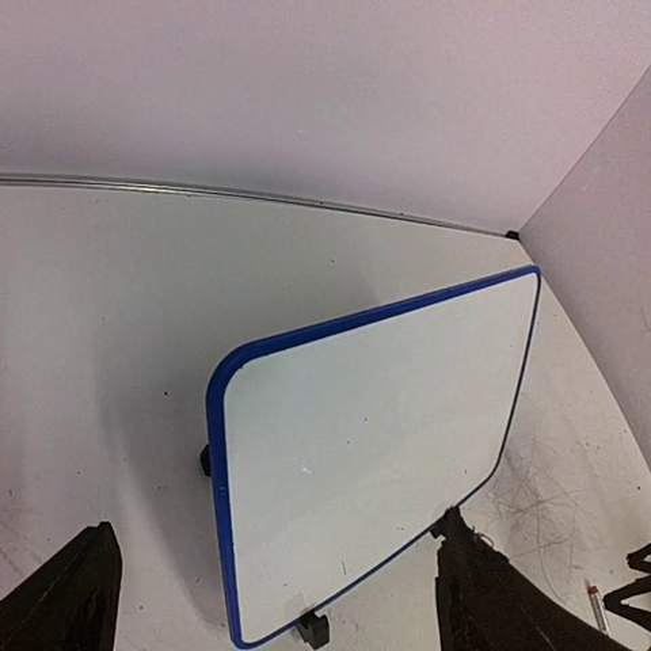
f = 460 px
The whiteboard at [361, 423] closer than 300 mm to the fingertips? yes
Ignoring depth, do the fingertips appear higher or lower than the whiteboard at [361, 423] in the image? lower
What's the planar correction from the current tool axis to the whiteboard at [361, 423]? 41 mm to the right; 63 mm down
